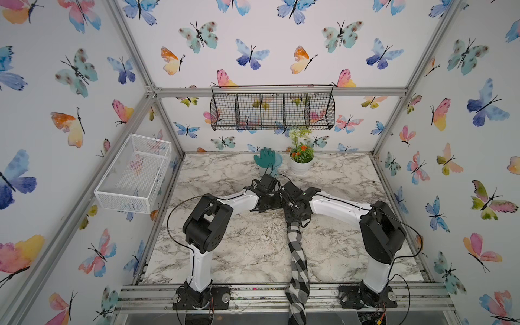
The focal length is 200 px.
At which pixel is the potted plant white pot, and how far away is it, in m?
(301, 157), 1.025 m
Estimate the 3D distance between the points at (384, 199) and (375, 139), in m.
0.366
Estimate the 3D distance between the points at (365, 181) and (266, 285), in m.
0.732
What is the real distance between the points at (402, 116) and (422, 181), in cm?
35.4
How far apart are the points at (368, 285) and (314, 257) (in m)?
0.244
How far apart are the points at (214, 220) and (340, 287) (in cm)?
57.3
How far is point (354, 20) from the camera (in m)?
0.763
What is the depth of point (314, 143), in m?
1.237
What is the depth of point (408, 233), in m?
0.960
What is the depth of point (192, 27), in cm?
77.7
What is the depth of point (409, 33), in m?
0.795
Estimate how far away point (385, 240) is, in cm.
48.3
